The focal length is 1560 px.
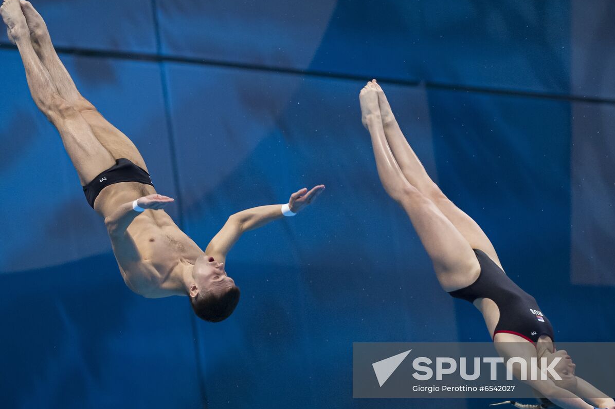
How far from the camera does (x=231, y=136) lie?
12.6 meters

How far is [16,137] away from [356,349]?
343cm

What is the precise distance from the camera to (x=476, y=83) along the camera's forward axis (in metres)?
14.3

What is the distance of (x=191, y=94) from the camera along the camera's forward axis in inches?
485

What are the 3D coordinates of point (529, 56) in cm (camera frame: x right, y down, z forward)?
(209, -139, 1463)

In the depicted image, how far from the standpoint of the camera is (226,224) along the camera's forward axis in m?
9.58

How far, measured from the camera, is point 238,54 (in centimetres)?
1285

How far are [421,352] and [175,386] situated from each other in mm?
2453

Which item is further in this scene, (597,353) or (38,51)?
(597,353)

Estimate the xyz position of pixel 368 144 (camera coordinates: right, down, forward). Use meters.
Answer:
(0.53, -0.52, 13.47)

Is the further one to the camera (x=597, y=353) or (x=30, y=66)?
(x=597, y=353)

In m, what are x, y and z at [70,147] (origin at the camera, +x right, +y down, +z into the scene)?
(-1.41, -0.34, 9.32)

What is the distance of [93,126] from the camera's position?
9.75 m

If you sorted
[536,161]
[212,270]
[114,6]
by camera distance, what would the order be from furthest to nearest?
1. [536,161]
2. [114,6]
3. [212,270]

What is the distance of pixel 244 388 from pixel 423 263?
227 cm

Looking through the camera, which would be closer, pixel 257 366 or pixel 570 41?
pixel 257 366

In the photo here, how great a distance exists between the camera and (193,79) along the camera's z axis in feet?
40.7

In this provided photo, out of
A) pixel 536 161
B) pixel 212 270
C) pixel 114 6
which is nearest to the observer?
pixel 212 270

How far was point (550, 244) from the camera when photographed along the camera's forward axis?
46.3 ft

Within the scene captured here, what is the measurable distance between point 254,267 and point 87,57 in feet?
7.03

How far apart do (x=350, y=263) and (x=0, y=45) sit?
3.53 meters

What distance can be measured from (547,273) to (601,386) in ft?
3.63

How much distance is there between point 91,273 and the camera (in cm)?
1132
